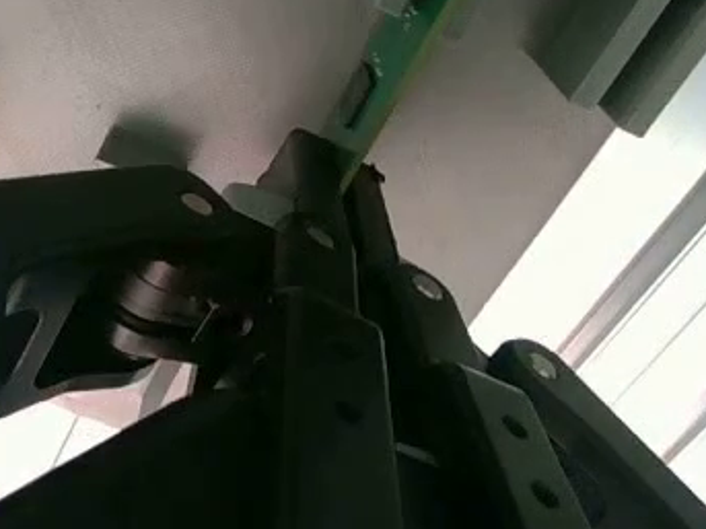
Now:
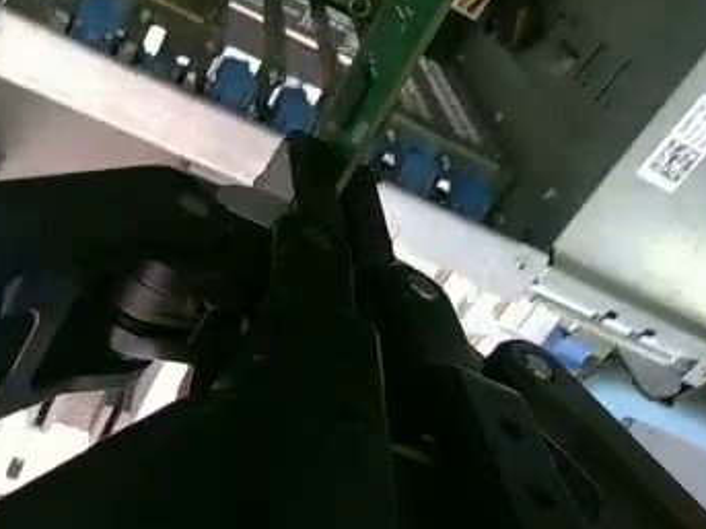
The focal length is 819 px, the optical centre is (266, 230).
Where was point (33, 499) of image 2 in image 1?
on the gripper
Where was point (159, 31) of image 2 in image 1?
out of view
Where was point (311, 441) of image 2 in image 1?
on the gripper
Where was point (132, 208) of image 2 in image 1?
on the gripper
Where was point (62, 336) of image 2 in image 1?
on the gripper
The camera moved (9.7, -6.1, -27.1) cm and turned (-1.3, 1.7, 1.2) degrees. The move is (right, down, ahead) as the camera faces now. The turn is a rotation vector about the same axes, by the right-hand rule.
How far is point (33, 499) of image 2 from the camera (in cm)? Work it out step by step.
Match in image 1: it moves with the camera, so can't triangulate
Depth ≈ 6.9 cm
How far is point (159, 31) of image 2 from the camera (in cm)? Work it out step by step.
Match in image 1: out of view, so can't triangulate
Depth ≈ 23.2 cm
